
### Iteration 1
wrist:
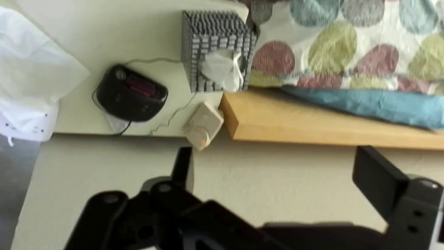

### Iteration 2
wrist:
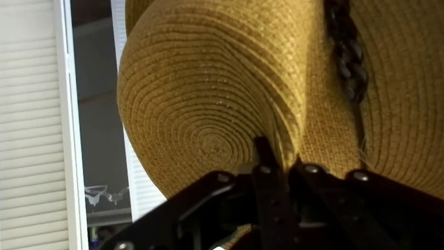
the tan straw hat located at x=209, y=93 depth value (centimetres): 16.1
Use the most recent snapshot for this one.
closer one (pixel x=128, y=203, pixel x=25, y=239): pixel x=25, y=239
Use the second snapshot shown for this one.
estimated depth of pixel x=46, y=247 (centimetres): 101.0
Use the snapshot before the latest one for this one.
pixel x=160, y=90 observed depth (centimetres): 65.9
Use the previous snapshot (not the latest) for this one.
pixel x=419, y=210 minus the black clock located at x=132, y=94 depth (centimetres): -53.3
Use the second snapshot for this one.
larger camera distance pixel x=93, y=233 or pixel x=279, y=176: pixel x=93, y=233
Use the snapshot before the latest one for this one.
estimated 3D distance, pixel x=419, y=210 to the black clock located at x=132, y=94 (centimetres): 59.7
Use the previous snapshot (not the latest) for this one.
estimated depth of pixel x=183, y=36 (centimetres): 58.6
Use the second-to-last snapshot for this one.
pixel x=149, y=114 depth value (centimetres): 67.1
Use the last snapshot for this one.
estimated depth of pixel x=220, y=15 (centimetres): 13.5
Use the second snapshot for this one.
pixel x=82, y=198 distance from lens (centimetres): 107.5
